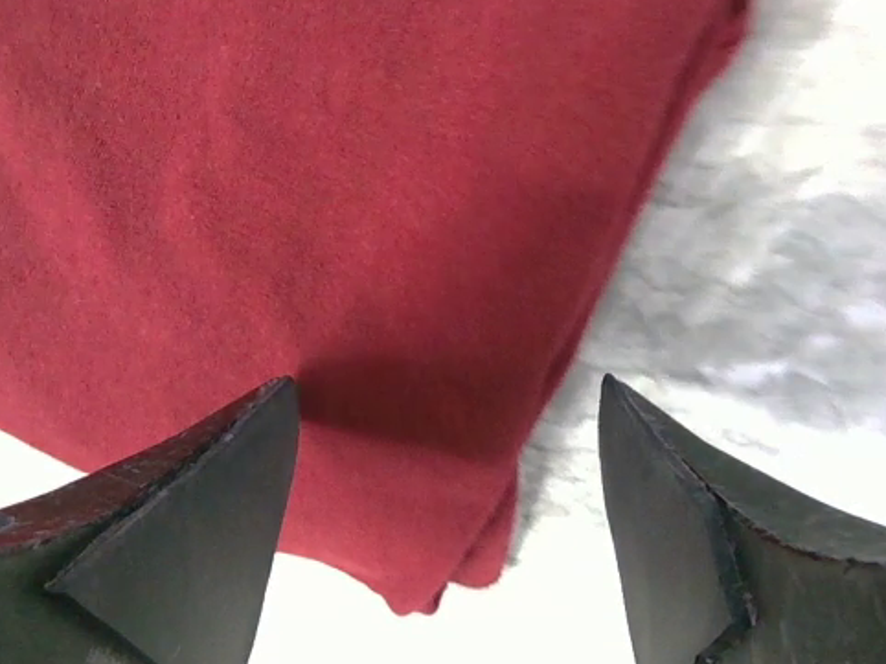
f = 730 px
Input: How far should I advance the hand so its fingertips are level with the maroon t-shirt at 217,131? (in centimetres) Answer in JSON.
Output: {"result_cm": 4.4}
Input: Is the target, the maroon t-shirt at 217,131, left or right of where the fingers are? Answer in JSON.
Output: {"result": "left"}
